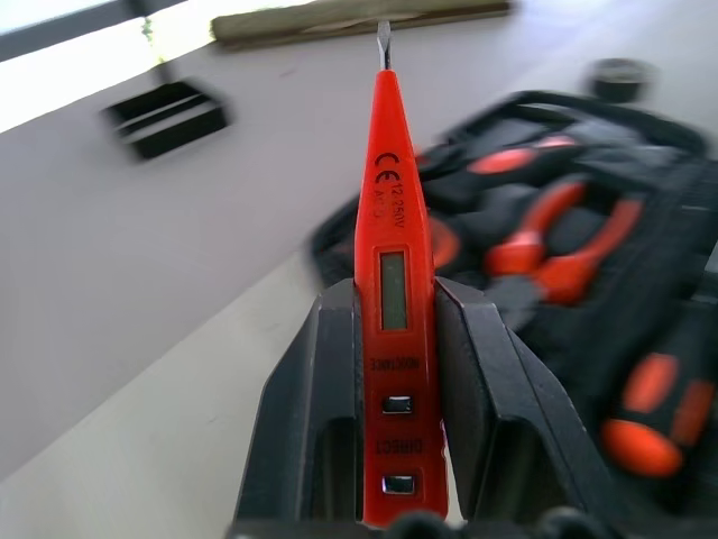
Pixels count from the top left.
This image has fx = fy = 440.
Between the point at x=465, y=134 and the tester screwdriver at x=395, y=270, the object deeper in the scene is the point at x=465, y=134.
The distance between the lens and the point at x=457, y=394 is 2.9 in.
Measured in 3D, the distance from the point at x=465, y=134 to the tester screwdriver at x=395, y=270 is 8.9 in.
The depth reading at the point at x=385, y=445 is 3.2 in.
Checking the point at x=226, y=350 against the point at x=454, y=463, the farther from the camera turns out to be the point at x=226, y=350.
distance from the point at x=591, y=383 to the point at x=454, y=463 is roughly 4.4 in
